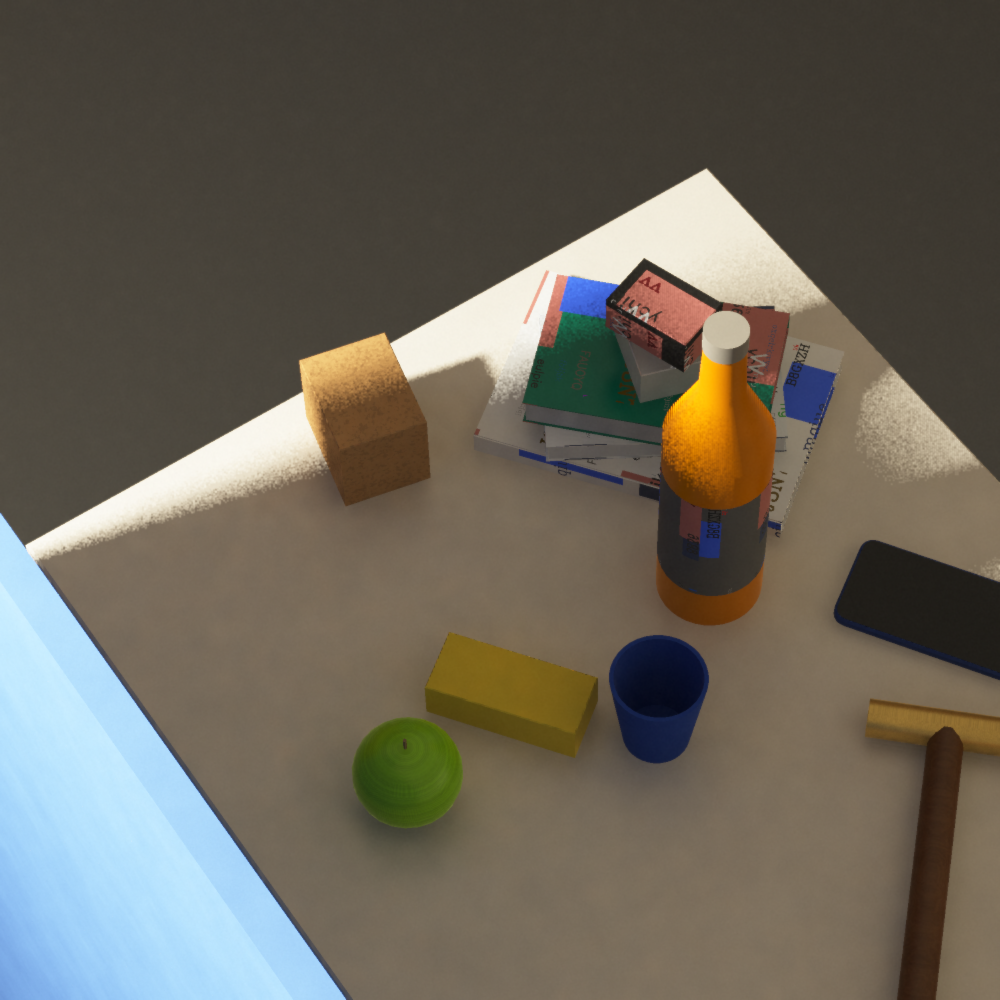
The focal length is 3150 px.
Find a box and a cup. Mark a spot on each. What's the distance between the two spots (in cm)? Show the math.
Box: pixel (365, 419), depth ~ 224.7 cm
Cup: pixel (658, 695), depth ~ 218.5 cm
Difference across the image ~ 28.2 cm
Depth difference = 224.7 - 218.5 = 6.2 cm
Total distance = sqrt(difference across the image**2 + depth difference**2) = sqrt(28.2**2 + 6.2**2) = 28.9 cm
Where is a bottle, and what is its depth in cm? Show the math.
Location: (715, 484)
Edges: (661, 465), (772, 470)
Span in pixels = sqrt((772 - 661)**2 + (470 - 465)**2) = 111 px
Real span ~ 7.4 cm
Depth = focal length * real span / span in pixels = 3150 * 7.4 / 111 = 210.0 cm
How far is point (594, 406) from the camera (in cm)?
226.3
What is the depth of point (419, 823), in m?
2.116
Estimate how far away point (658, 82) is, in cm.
338.6
